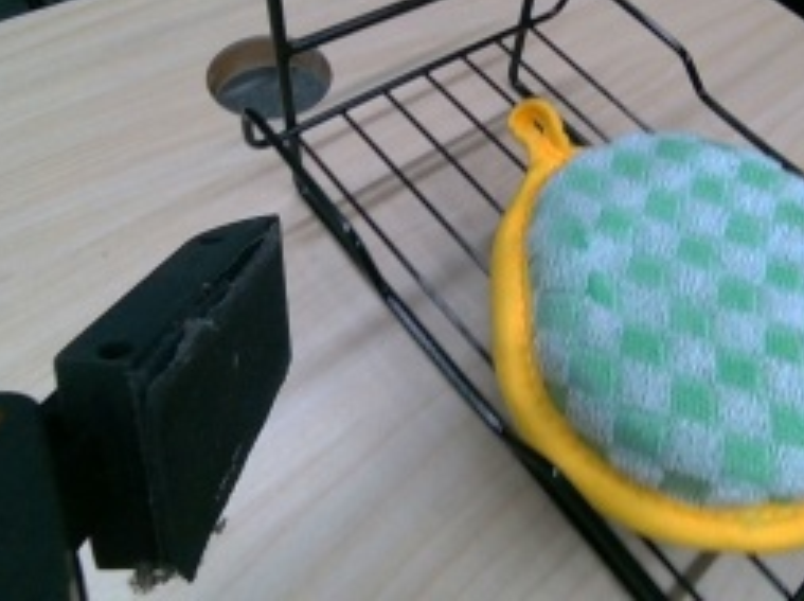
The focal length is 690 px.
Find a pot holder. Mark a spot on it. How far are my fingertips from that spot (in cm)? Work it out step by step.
Where the fingertips would meet: pixel (554, 265), depth ≈ 11.4 cm
Pot holder: pixel (665, 236), depth ≈ 18.3 cm
Forward = object depth − fingertip depth = 18.3 − 11.4 = 6.9 cm
Right of the fingertips ≈ 3.5 cm
Down from the fingertips ≈ -0.3 cm
Total distance = √(forward² + right² + down²) = √(6.9² + 3.5² + (-0.3)²) = 7.7 cm
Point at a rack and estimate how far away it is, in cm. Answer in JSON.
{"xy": [398, 205], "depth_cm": 25.5}
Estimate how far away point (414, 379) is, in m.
0.22
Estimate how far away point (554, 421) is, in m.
0.16
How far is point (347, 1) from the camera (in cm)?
31.7
